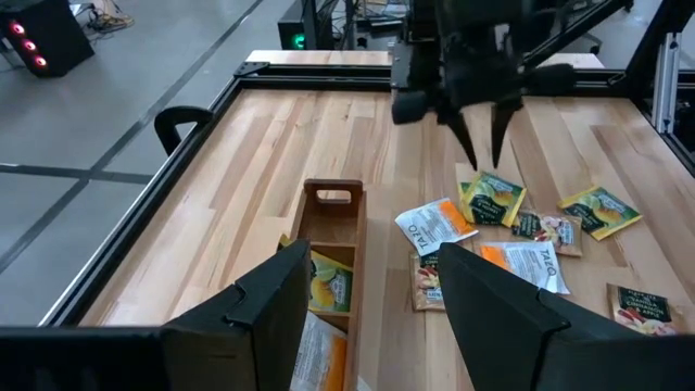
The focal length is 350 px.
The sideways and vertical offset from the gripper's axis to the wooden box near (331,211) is 34 mm to the left and 112 mm down.
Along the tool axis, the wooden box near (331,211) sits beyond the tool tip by 317 mm.
